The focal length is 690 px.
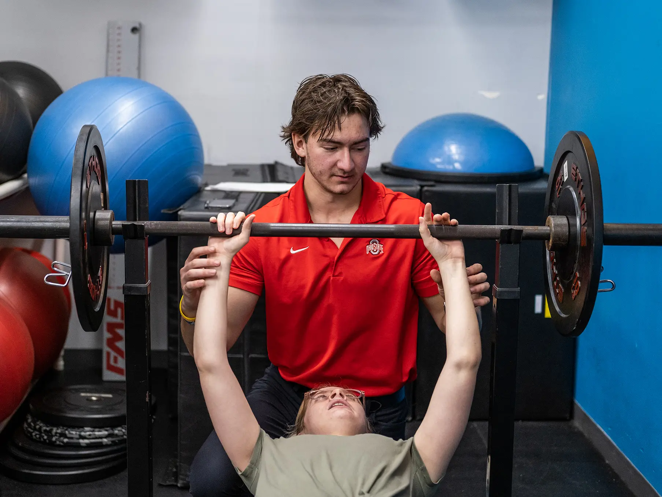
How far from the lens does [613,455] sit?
271 centimetres

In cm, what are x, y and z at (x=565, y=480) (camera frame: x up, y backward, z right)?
(-88, -262, 89)

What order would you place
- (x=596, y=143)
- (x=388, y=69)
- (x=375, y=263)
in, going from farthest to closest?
(x=388, y=69)
(x=596, y=143)
(x=375, y=263)

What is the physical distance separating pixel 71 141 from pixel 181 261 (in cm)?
60

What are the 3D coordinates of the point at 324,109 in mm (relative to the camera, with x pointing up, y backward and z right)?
(376, -1868, -17)

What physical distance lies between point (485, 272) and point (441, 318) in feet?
3.49

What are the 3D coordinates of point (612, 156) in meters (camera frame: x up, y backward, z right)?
(0.36, -2.72, 1.11)

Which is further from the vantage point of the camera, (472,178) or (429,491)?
(472,178)

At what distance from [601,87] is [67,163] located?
2.11 m

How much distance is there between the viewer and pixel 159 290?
11.9 feet

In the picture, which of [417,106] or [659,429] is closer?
[659,429]

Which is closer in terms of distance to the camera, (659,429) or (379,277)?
(379,277)

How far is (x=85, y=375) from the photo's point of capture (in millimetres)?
3541

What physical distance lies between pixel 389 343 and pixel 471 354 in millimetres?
527

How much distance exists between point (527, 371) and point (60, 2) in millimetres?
2889

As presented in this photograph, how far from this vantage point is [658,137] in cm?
236

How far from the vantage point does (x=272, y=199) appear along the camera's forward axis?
2578mm

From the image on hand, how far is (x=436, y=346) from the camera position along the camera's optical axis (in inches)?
117

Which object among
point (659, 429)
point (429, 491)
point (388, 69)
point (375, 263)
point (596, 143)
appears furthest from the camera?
point (388, 69)

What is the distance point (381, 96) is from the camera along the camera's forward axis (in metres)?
3.57

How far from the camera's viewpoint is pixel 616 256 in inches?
106

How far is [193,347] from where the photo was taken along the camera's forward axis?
1.85m

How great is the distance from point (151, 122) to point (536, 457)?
201 cm
